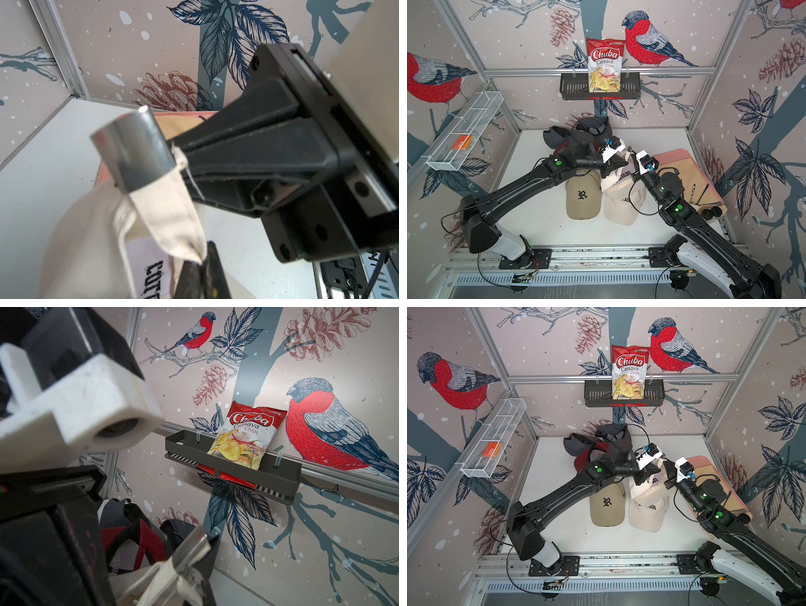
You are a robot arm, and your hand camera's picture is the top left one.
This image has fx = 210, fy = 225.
Test item: indicate whether the silver buckle at column 132, row 151 is located left or right of the gripper.
Left.
how much up/down does the arm need to go, in the gripper's frame, to face the silver buckle at column 132, row 151 straight on
5.2 cm up.
